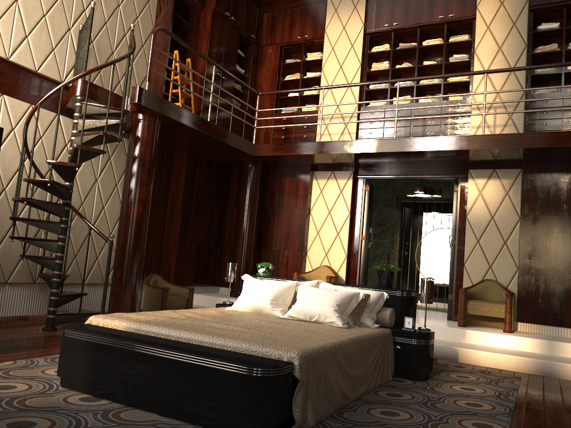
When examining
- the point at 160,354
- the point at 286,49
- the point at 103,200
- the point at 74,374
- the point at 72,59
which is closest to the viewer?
the point at 160,354

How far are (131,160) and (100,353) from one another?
9.21 ft

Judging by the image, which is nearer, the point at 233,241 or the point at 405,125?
the point at 405,125

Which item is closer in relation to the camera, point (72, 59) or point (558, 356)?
point (558, 356)

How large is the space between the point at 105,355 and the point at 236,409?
830 mm

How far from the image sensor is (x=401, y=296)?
4050 mm

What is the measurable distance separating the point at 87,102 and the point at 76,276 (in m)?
2.05

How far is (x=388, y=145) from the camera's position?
19.1ft

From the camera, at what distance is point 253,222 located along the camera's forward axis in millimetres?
6938

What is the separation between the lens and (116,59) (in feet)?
15.0

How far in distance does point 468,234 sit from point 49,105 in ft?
16.2

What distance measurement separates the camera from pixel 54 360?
3.34m

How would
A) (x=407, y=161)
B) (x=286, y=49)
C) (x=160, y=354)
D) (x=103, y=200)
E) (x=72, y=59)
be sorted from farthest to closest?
(x=286, y=49) → (x=407, y=161) → (x=103, y=200) → (x=72, y=59) → (x=160, y=354)

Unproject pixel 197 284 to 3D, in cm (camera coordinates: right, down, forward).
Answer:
(-124, 99, 693)

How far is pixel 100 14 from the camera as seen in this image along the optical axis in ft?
18.4

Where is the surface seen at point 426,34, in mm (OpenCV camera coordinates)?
(1973, -2502, 6902)

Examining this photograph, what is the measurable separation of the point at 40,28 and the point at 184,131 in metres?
1.74

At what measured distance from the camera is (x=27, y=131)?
451 cm

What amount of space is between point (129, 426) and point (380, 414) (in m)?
1.34

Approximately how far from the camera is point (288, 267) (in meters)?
6.93

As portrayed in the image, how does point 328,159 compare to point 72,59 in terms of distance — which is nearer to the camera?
point 72,59

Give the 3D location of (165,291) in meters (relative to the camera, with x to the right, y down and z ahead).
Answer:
(-1.33, 0.86, 5.50)

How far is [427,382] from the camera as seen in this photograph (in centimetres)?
368
